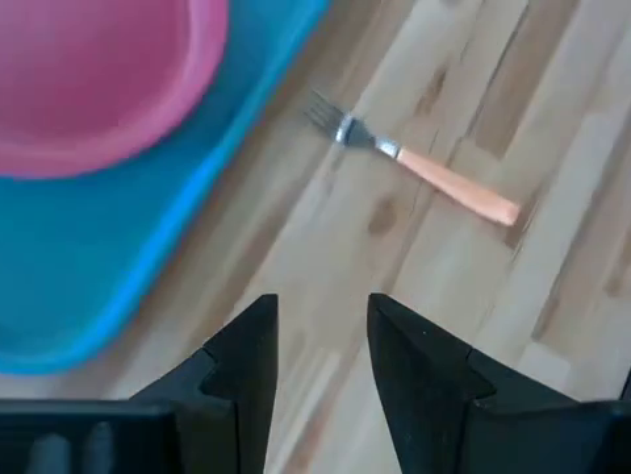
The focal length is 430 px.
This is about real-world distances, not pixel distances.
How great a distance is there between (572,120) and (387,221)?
8.14 inches

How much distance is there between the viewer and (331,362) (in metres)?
0.325

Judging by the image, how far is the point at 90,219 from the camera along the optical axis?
0.294 metres

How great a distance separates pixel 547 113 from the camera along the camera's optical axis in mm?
395

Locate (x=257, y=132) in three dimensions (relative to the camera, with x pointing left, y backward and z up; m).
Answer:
(0.046, -0.331, 0.081)

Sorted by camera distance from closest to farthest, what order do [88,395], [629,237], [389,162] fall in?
[88,395] → [389,162] → [629,237]

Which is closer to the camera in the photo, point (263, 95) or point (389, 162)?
point (263, 95)

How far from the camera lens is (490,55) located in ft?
1.274

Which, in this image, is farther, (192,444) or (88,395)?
(88,395)

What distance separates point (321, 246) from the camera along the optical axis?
0.333 metres

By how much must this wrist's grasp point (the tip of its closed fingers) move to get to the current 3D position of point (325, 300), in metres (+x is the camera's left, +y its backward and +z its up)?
(-0.004, -0.219, -0.029)

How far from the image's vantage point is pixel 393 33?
36.8 cm

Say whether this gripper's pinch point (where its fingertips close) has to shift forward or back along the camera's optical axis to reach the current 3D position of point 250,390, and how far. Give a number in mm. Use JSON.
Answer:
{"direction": "back", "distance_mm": 45}

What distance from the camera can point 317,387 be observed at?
32.0 cm

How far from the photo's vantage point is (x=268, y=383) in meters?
0.085

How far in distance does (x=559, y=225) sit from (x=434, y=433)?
0.370 metres

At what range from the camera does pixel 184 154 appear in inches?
12.32

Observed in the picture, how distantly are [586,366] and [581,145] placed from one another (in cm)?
19.5

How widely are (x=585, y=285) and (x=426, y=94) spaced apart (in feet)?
0.710

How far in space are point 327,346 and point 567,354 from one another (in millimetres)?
209

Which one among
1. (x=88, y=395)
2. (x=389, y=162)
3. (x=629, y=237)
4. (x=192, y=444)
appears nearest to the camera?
(x=192, y=444)

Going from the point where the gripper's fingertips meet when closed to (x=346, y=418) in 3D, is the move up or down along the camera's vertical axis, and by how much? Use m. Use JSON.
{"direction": "down", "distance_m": 0.117}

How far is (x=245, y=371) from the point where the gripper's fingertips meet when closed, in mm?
47

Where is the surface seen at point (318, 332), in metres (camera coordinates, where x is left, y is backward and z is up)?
(-0.002, -0.325, -0.073)

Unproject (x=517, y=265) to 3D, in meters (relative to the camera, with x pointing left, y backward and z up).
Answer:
(-0.170, -0.370, -0.024)

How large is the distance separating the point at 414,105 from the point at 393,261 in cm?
13.3

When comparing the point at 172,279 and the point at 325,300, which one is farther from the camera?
the point at 325,300
